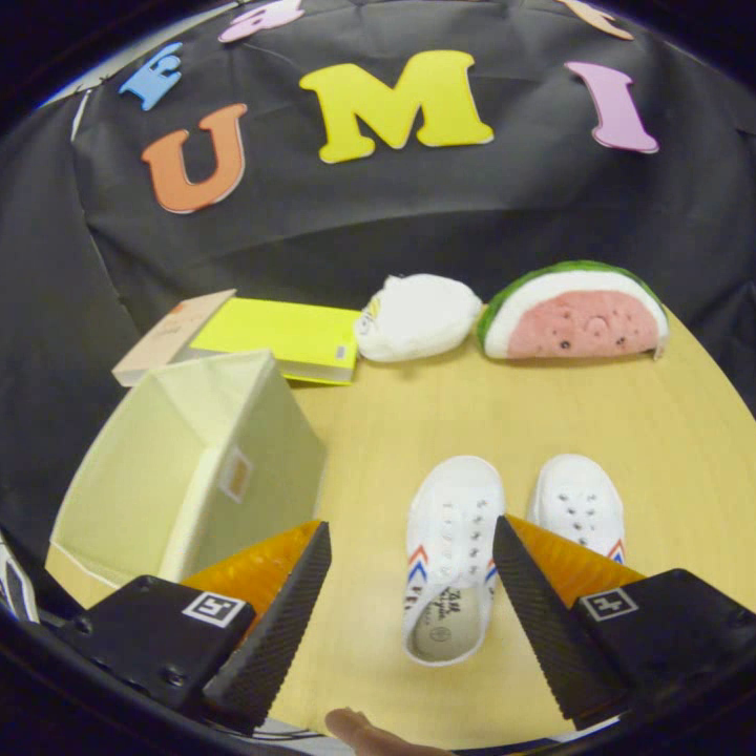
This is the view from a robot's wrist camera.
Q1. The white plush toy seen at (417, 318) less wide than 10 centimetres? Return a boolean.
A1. False

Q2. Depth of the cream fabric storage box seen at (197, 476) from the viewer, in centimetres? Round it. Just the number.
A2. 36

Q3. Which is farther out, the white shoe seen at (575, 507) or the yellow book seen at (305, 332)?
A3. yellow book

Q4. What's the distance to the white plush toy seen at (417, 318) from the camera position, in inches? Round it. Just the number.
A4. 18

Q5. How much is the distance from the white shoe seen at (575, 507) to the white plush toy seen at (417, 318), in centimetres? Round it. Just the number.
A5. 34

